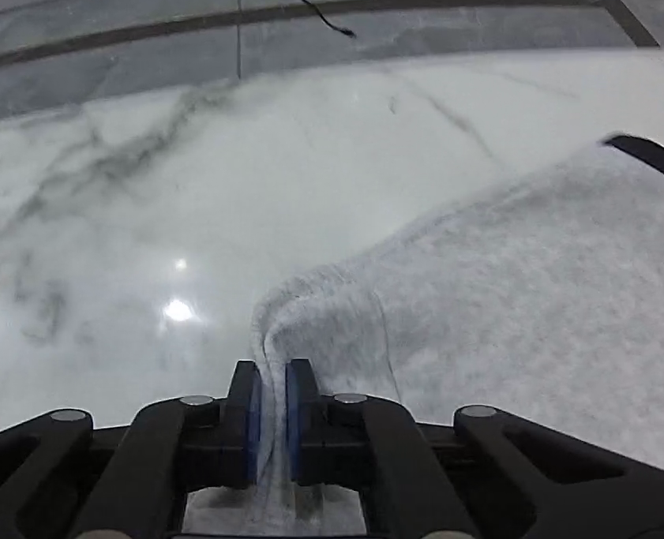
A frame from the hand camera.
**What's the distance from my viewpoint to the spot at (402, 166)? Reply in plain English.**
The camera is separated from the spot at (402, 166) by 20.7 centimeters.

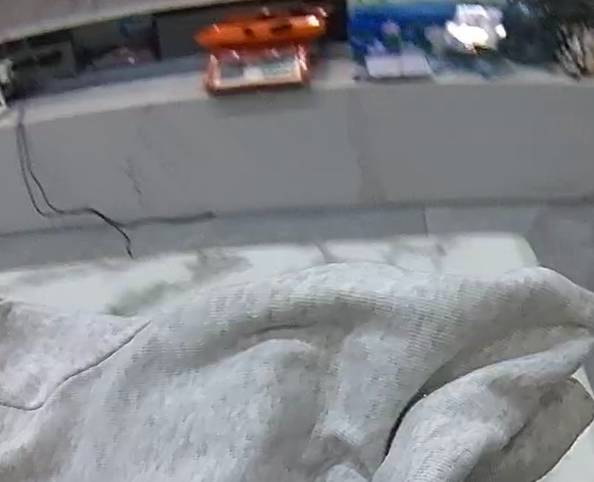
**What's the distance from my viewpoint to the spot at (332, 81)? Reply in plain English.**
The camera is separated from the spot at (332, 81) by 153.9 centimeters.

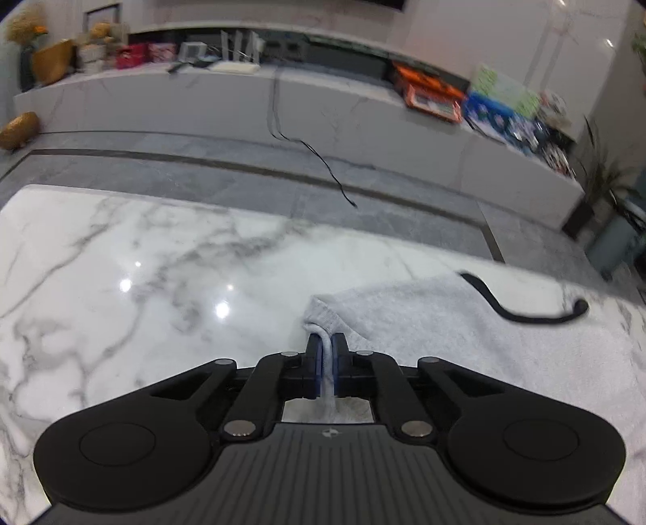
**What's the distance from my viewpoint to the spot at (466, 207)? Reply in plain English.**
The camera is separated from the spot at (466, 207) by 118.4 centimeters.

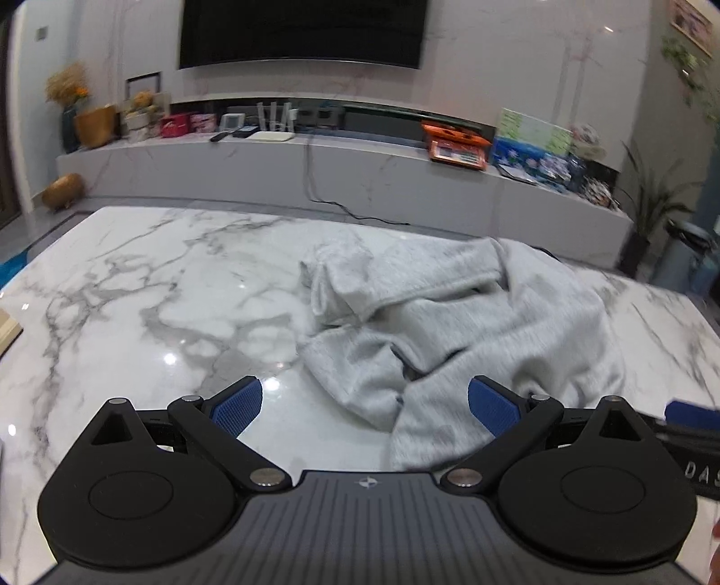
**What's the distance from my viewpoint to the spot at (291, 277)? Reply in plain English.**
The camera is separated from the spot at (291, 277) by 28.4 centimeters.

